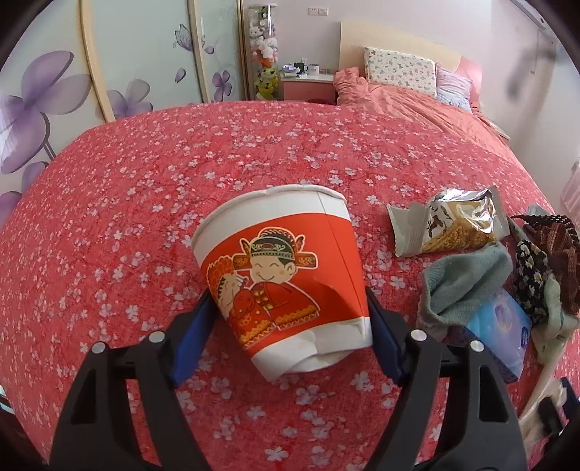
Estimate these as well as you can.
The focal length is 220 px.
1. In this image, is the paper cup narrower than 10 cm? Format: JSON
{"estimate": true}
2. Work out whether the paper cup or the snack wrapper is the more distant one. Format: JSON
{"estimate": "snack wrapper"}
